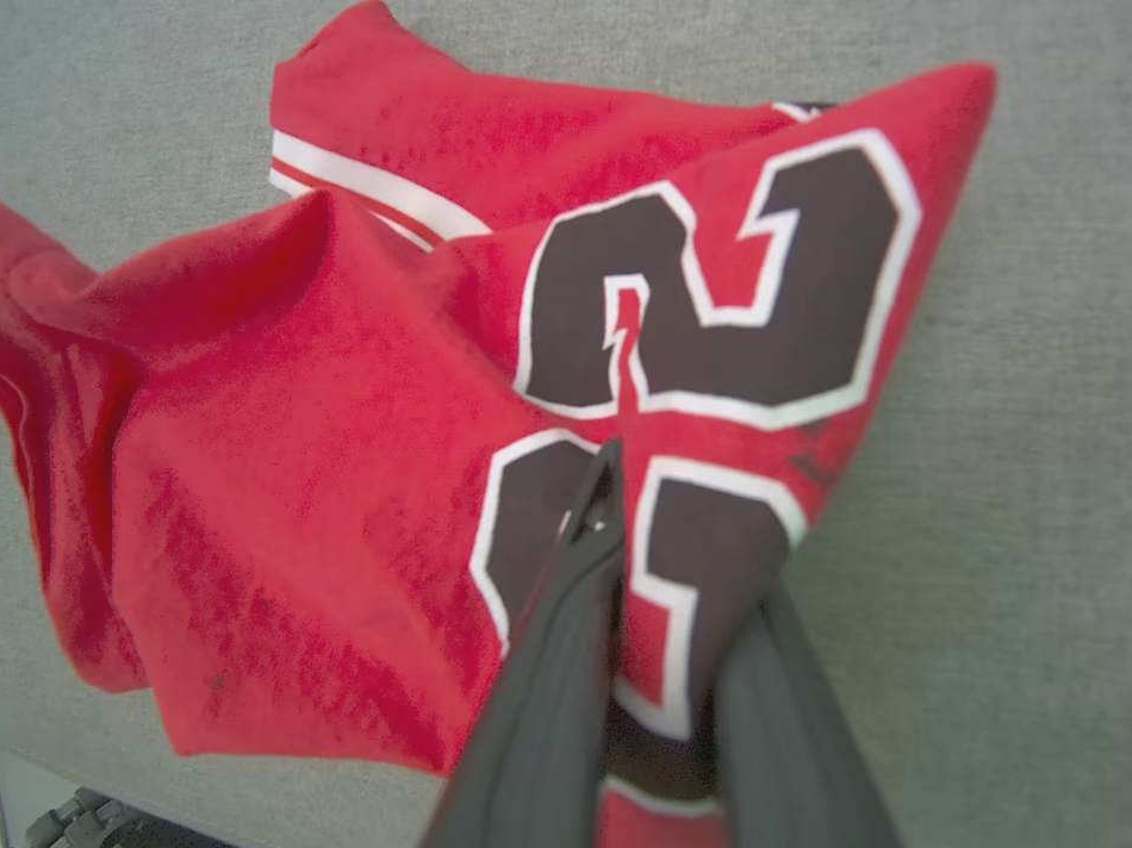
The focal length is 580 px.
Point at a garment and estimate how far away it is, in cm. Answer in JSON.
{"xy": [578, 266], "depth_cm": 12.8}
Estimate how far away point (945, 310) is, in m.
0.134
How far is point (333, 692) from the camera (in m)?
0.146
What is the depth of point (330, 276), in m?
0.156
